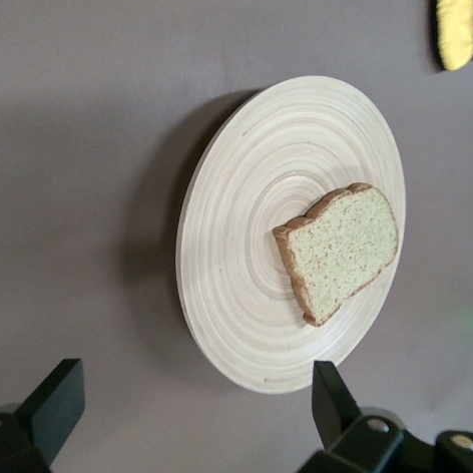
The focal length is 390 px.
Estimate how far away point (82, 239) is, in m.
0.29
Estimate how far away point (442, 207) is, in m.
0.60
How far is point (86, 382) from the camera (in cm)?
30.8
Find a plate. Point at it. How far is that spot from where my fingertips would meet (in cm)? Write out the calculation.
Where the fingertips would meet: at (198, 383), depth ≈ 16.4 cm
Plate: at (310, 136), depth ≈ 37.5 cm
Forward = object depth - fingertip depth = 37.5 - 16.4 = 21.1 cm
Right of the fingertips ≈ 9.5 cm
Down from the fingertips ≈ -15.9 cm
Distance = √(forward² + right² + down²) = √(21.1² + 9.5² + (-15.9)²) = 28.1 cm
